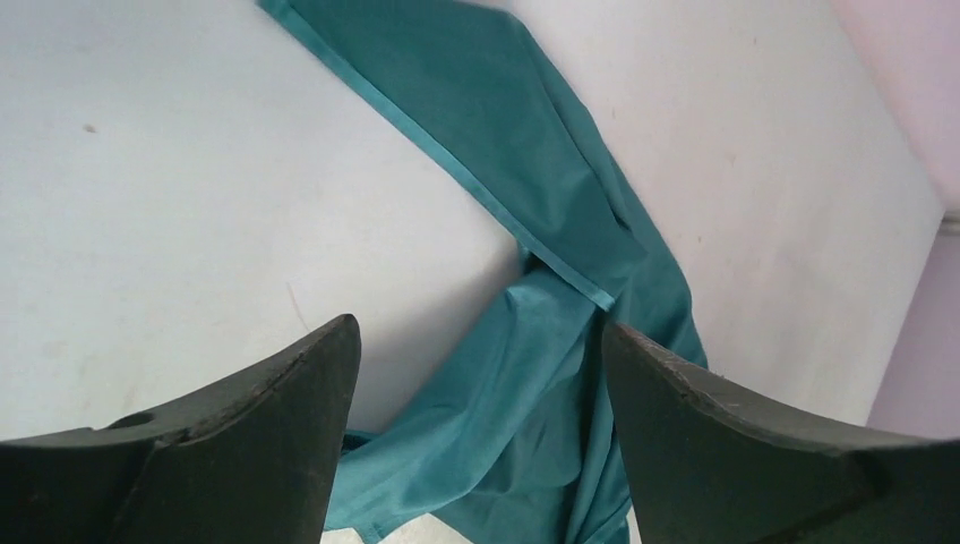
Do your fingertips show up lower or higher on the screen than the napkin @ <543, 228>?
lower
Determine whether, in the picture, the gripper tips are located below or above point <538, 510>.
above
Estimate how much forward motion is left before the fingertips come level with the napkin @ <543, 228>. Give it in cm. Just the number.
11.7
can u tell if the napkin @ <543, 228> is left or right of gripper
right
